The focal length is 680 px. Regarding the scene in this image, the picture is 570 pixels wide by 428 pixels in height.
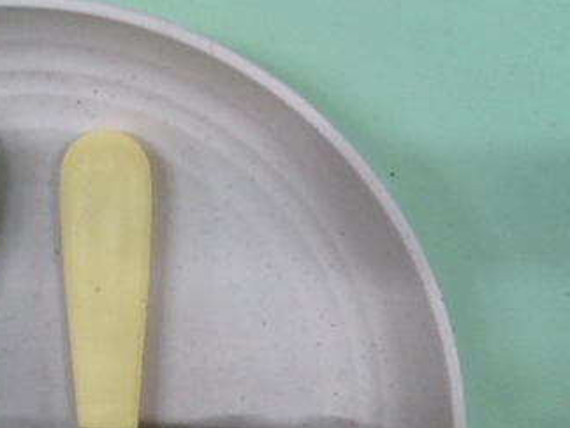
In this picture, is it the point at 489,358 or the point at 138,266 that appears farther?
the point at 489,358

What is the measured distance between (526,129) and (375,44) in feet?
0.140

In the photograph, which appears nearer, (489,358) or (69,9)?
(69,9)

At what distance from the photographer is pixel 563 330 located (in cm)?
17.9

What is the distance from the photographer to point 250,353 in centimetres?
17.0

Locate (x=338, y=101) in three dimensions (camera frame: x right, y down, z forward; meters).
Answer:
(0.013, -0.027, 0.169)

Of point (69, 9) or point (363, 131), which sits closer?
point (69, 9)

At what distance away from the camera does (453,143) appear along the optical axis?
0.172m

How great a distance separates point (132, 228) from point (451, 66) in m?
0.086

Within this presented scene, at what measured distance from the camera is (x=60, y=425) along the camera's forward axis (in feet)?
0.542

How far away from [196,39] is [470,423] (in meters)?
0.117

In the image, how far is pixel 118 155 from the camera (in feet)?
0.508

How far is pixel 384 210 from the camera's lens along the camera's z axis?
0.160 m

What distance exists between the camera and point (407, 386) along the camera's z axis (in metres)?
0.171

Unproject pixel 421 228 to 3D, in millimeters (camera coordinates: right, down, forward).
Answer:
(33, 4, 173)

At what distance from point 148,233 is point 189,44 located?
0.044 m

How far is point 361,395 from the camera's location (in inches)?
6.83

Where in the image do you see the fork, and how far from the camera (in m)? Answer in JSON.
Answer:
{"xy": [109, 328], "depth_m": 0.157}
